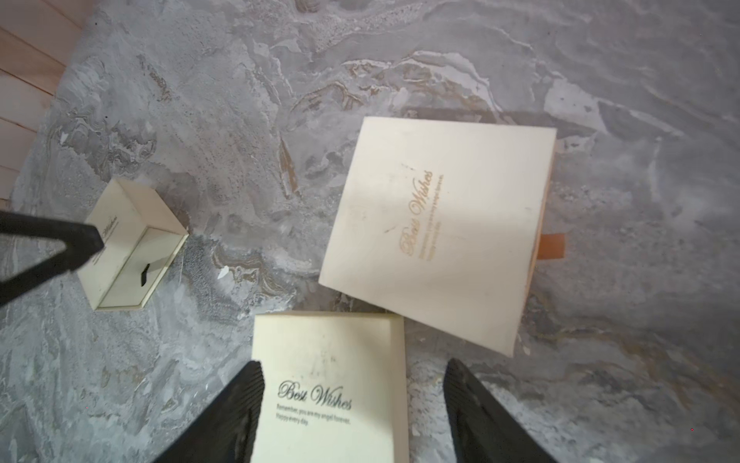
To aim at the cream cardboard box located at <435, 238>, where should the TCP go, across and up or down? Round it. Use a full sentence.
The sideways and vertical offset from the gripper's axis to the cream cardboard box located at <435, 238> is 4 cm to the right and 3 cm up.

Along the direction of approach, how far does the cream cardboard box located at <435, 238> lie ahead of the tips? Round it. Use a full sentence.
Along the gripper's pointing direction, the cream cardboard box located at <435, 238> lies ahead of the fingertips by 5 cm.

